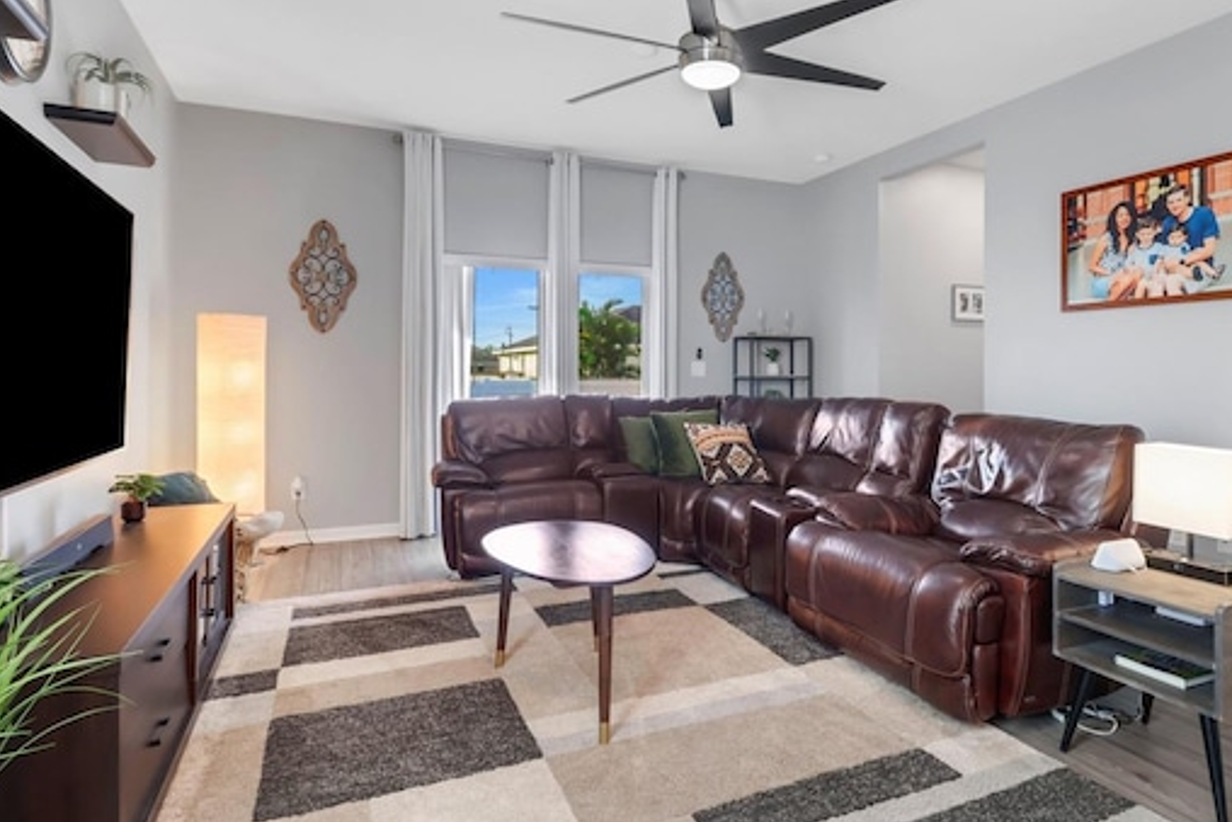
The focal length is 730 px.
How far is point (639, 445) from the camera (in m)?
4.828
